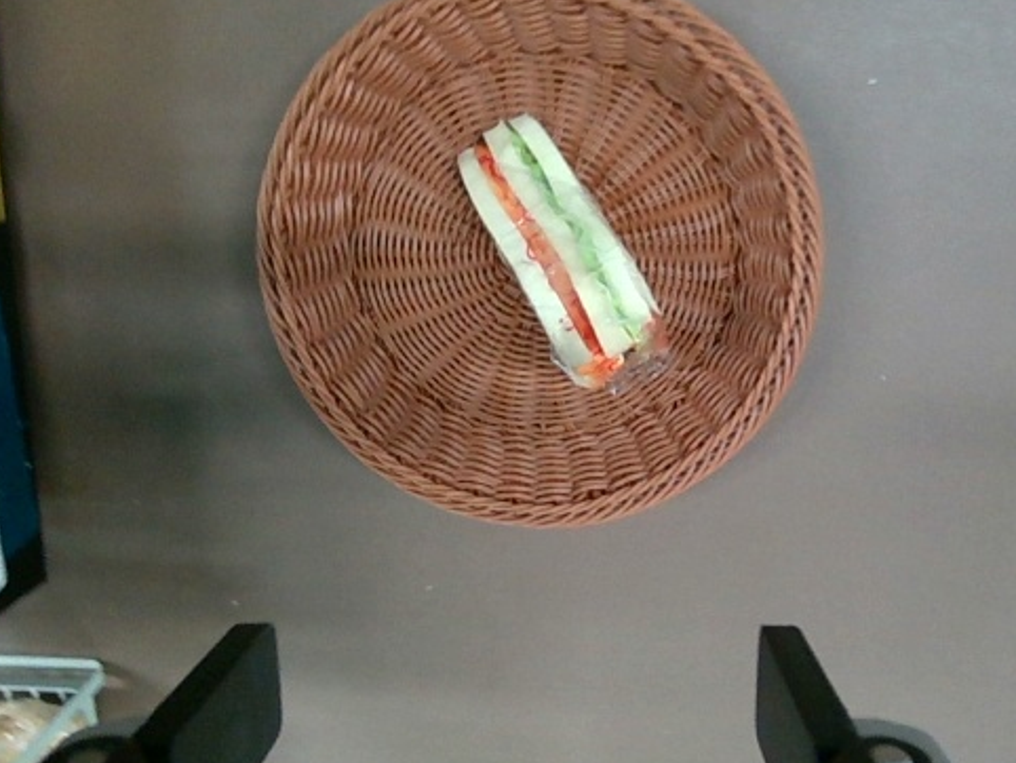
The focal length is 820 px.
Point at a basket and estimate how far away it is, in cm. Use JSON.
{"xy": [348, 281], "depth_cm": 47.1}
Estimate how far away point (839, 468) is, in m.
0.51
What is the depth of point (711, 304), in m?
0.47
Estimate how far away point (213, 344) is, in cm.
49.8
